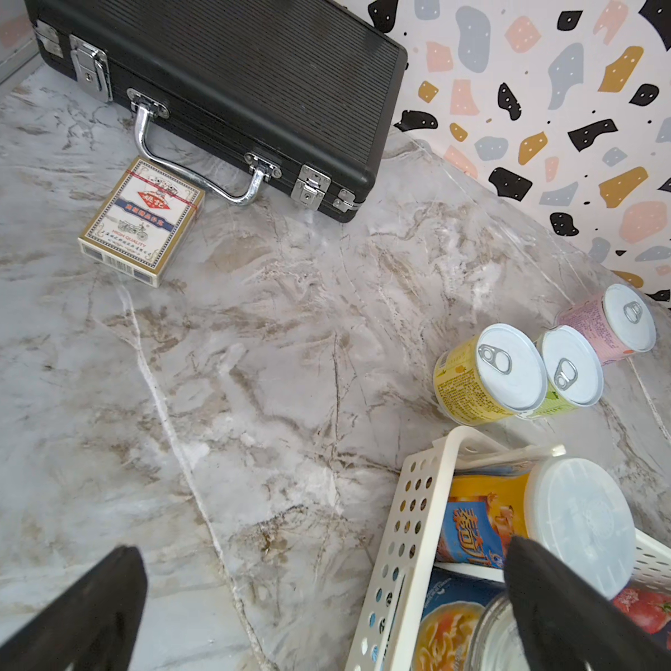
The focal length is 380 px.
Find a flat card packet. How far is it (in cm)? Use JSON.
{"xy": [142, 224], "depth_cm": 29.1}
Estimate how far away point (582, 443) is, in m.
0.41
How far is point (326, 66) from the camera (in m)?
0.36
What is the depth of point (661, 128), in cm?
41.3
